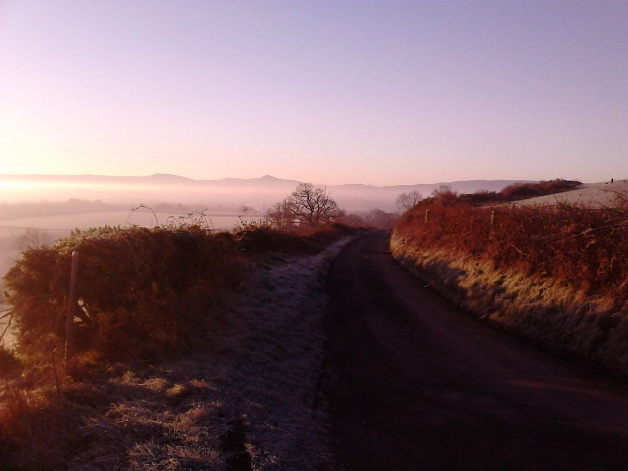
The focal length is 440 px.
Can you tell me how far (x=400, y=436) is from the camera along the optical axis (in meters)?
5.71

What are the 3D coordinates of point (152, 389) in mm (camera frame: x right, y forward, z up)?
(-2201, 5973, -2101)

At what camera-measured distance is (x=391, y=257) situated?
29359mm

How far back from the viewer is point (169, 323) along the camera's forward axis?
7.84 m

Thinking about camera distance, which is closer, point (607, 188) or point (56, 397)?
point (56, 397)

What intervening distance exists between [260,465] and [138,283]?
4200 mm

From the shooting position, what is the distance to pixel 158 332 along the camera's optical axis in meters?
7.57

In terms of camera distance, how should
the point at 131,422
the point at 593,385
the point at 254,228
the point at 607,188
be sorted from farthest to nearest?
1. the point at 607,188
2. the point at 254,228
3. the point at 593,385
4. the point at 131,422

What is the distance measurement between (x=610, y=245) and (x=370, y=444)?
8017 mm

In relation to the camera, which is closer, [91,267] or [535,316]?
[91,267]

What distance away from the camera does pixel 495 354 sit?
30.0ft

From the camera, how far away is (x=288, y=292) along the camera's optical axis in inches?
561

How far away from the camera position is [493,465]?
5004mm

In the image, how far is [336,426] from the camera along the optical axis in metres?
6.06

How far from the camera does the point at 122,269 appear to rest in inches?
290

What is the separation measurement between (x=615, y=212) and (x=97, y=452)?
11.4 meters

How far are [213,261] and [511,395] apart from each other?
7172 millimetres

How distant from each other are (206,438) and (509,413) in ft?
14.1

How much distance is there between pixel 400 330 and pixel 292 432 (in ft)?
19.9

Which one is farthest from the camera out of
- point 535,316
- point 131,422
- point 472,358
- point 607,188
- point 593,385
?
point 607,188

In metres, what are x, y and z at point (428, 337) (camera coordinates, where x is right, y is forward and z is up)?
(2.76, 10.55, -2.45)

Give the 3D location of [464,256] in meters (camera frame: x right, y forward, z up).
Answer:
(5.96, 17.30, -0.84)

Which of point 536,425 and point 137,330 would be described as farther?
point 137,330
